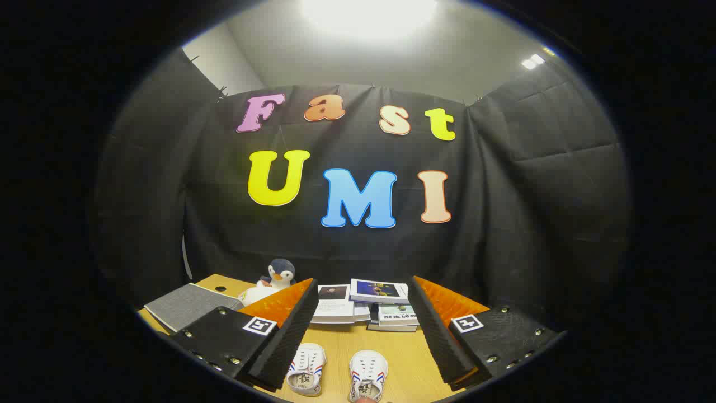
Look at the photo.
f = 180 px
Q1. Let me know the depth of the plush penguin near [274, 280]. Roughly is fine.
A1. 59 cm

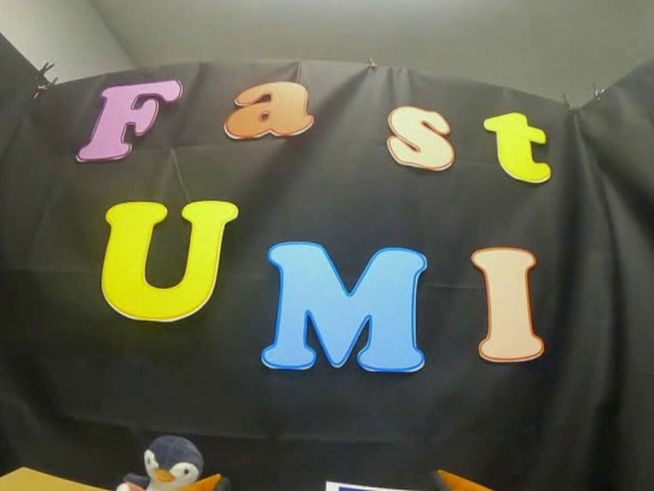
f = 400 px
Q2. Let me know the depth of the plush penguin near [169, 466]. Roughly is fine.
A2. 51 cm

